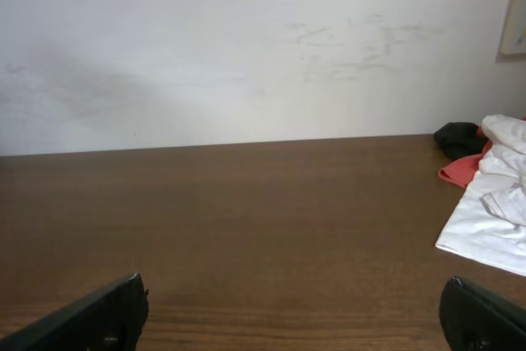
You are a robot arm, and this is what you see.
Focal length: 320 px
Left or right of the gripper: the red garment seen at (457, 174)?
Answer:
Right
How far does the TCP still need to travel forward to reach the level of the red garment seen at (457, 174)?
Answer:
34.7 centimeters
